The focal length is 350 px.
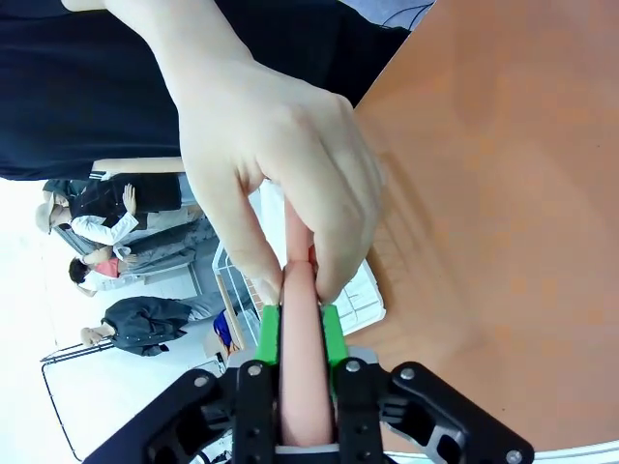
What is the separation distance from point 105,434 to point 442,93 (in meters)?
3.509

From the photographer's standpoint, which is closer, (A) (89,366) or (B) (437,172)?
(B) (437,172)

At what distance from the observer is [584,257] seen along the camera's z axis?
0.958 feet

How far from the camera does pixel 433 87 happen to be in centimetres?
41.4

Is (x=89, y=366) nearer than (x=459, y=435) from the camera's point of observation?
No

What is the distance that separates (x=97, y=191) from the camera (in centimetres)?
181.7

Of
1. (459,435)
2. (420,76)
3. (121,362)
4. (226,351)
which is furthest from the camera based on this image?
(121,362)

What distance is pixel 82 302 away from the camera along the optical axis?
361.9 centimetres

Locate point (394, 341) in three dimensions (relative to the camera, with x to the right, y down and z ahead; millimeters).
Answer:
(148, 182, 587)

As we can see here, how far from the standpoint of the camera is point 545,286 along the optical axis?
1.112ft

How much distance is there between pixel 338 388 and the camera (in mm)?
102

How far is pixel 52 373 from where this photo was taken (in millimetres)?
2469

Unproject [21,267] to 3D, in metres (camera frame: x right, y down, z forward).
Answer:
(-3.612, 0.366, 3.338)

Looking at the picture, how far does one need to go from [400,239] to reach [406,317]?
0.131m

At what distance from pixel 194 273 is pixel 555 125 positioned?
19.589 ft

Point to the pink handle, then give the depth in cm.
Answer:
[298, 358], 11.9 cm

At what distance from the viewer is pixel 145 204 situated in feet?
6.494

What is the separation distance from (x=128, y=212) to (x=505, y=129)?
6.588 ft
